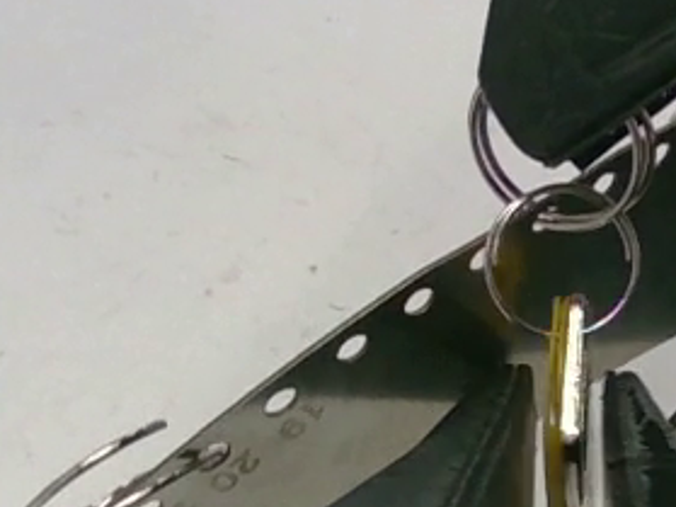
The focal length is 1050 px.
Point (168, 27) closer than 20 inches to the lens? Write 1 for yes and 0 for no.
0

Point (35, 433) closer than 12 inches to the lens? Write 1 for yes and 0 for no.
0

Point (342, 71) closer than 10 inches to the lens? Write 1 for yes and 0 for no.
0

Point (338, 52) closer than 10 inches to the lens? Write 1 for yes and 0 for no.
0

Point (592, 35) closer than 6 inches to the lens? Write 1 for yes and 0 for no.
1

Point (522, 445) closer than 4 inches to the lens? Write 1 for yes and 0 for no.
0

